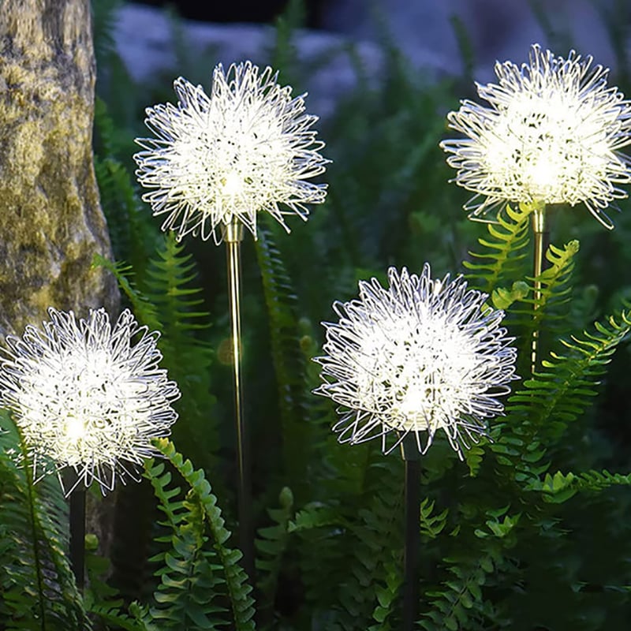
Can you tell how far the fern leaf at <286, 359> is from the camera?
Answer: Close to 1310 mm.
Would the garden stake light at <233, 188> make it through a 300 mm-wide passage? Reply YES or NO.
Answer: YES
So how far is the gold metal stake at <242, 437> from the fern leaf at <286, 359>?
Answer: Estimated: 185 mm.
